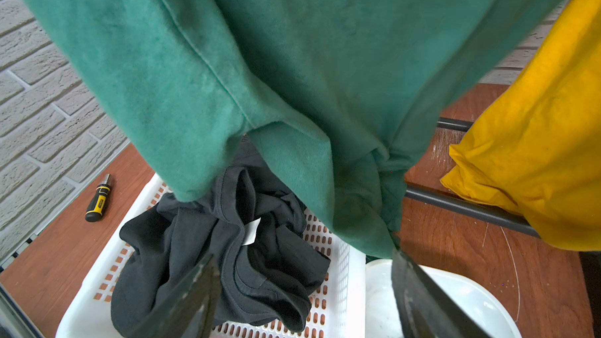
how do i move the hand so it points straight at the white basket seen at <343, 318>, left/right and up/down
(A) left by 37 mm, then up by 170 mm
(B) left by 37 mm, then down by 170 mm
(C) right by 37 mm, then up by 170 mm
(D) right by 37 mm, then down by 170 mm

(D)

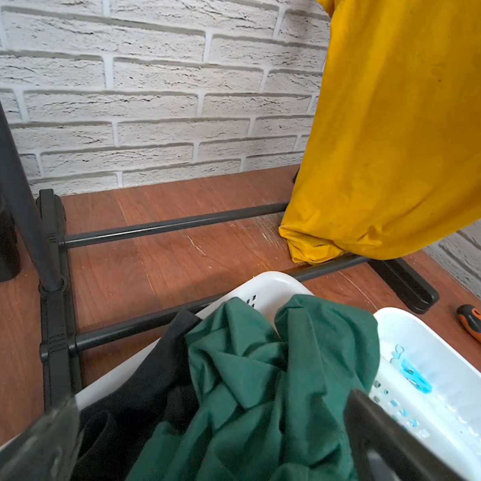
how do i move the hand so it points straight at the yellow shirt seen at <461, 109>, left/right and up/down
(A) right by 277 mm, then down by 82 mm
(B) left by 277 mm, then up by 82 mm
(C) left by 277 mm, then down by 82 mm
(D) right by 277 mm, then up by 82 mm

(D)

